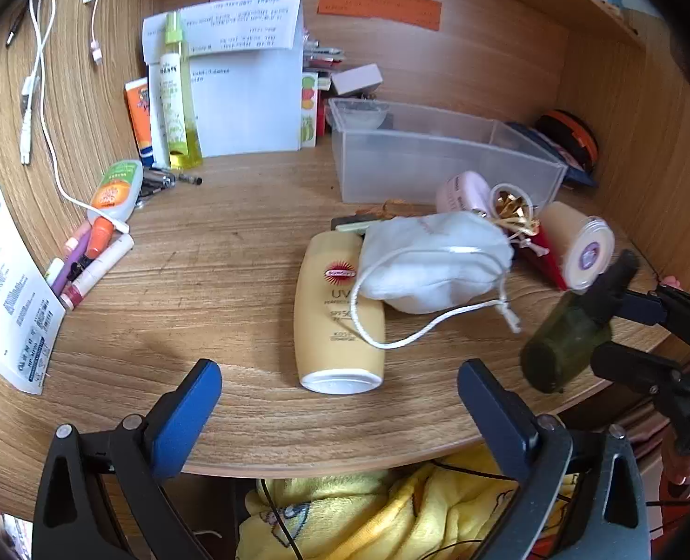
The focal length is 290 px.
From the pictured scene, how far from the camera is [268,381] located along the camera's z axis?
5.34 inches

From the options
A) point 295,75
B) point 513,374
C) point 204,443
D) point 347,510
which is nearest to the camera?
point 204,443

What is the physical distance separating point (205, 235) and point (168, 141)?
0.19 metres

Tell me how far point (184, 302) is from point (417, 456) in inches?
6.45

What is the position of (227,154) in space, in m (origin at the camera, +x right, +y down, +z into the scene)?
(-0.163, -0.176, 0.347)

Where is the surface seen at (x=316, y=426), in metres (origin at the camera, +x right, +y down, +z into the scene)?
(-0.013, 0.069, 0.121)

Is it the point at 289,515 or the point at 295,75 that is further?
the point at 295,75

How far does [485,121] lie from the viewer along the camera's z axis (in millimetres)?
342

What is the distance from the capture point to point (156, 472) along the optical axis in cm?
5.0

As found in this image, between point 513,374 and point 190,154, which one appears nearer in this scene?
point 513,374

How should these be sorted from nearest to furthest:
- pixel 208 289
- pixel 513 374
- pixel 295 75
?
pixel 513 374 < pixel 208 289 < pixel 295 75

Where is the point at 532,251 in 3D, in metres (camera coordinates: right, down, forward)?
(0.150, -0.023, 0.192)

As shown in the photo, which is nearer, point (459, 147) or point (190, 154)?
point (459, 147)

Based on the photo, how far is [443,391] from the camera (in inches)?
5.40

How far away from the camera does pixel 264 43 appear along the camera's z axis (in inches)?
8.67

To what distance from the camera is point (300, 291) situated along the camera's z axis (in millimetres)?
151

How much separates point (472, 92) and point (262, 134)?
405 mm

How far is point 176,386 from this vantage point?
126mm

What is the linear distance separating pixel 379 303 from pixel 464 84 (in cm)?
51.1

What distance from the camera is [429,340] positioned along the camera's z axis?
0.16 m

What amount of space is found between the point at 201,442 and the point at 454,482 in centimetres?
26.1

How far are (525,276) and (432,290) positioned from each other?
138mm

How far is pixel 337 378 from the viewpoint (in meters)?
0.12
